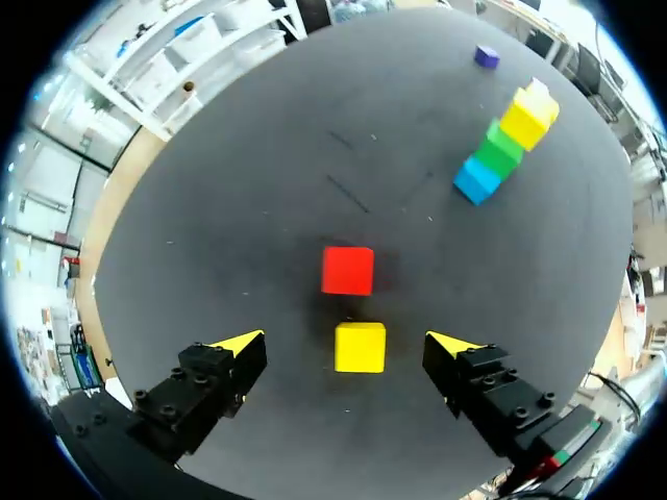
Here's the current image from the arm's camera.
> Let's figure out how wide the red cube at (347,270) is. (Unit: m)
0.032 metres
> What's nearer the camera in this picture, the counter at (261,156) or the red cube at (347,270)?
the red cube
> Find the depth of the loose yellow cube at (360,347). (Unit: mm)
130 millimetres
